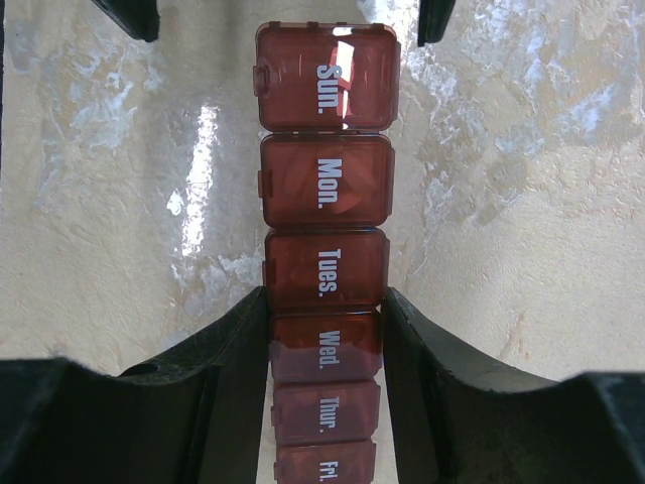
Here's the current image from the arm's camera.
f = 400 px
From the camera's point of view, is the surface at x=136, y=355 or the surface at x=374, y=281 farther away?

surface at x=136, y=355

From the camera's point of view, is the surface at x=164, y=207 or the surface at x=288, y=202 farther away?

surface at x=164, y=207

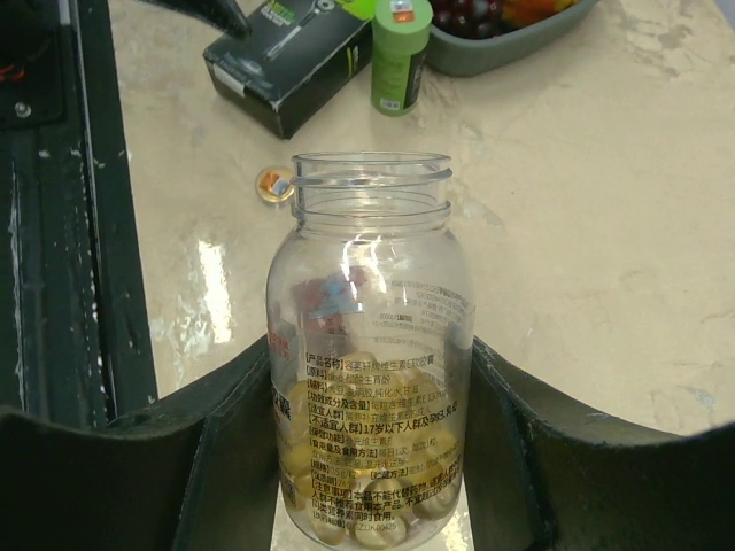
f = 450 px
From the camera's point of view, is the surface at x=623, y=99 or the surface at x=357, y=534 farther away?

surface at x=623, y=99

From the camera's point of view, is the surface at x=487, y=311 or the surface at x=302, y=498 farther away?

surface at x=487, y=311

